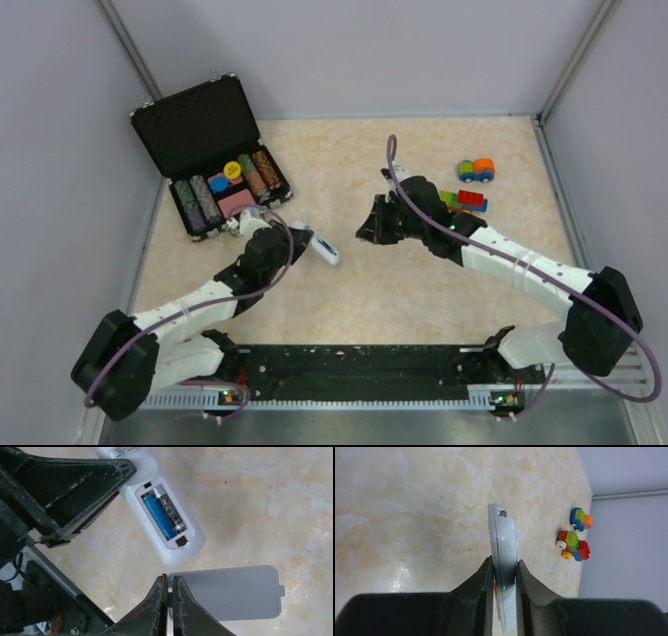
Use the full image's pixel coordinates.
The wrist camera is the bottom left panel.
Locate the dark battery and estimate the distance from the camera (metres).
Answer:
(172,511), 0.245 metres

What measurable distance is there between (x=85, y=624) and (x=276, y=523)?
333mm

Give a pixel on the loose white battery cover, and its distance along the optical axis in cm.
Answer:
(234, 593), 14.6 cm

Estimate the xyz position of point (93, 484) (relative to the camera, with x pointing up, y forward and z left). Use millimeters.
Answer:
(47, 231, 59)

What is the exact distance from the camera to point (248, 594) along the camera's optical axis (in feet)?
0.47

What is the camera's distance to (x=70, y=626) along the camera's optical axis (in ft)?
1.55

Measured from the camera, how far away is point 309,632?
0.26 m

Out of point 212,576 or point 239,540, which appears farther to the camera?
point 239,540

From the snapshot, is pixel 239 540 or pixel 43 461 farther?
pixel 239 540

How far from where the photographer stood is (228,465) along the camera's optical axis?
297 millimetres

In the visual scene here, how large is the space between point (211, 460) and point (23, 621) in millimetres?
372

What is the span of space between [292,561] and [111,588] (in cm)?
26.5

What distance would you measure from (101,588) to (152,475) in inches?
9.71

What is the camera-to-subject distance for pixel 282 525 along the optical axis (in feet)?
0.87

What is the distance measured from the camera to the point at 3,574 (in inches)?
23.42

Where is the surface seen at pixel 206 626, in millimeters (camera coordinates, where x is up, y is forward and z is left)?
(-25, 82, -12)

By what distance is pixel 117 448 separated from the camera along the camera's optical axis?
0.797 feet

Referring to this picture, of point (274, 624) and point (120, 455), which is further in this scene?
point (274, 624)

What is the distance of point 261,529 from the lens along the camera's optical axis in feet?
0.92
